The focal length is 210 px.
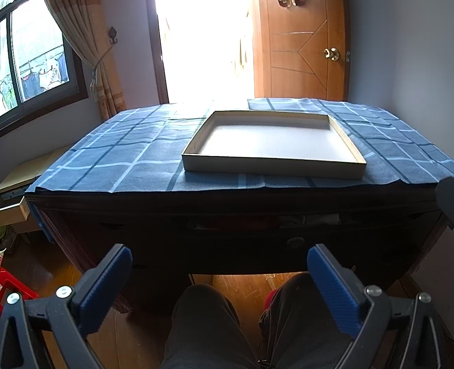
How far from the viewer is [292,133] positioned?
461mm

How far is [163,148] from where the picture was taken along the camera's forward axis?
0.431 meters

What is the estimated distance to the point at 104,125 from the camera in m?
0.637

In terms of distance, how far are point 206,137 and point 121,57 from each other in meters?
1.254

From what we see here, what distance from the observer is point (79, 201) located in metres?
0.324

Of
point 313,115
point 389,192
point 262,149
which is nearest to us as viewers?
point 389,192

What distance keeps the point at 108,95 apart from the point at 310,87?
1287mm

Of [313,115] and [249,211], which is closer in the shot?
[249,211]

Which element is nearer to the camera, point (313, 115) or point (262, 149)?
point (262, 149)

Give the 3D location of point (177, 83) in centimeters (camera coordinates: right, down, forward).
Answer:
(-43.0, -88.8, 168.4)

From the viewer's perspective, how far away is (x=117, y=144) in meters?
0.483

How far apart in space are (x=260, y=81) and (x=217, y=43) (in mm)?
582

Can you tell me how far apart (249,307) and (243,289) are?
3.72 inches

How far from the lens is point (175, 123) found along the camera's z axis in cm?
57.0

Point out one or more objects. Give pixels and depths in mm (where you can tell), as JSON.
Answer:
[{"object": "open drawer", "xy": [6, 212]}, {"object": "blue checked cloth", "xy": [113, 152], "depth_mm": 440}, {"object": "dark wooden desk", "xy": [141, 226]}, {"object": "shallow cardboard tray", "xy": [273, 164], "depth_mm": 314}, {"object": "round knob", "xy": [295, 242]}]

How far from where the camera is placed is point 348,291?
67 millimetres

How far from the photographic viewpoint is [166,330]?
0.736m

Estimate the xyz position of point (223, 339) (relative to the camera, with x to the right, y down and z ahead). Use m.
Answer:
(-0.003, 0.253, 0.281)
